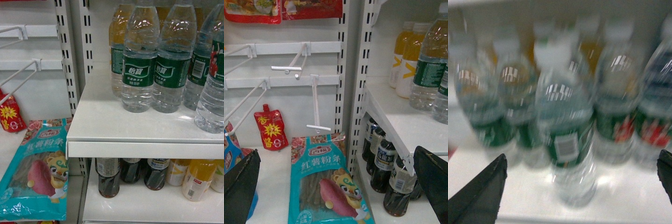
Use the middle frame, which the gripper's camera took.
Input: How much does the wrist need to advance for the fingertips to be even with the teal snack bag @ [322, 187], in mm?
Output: 253 mm
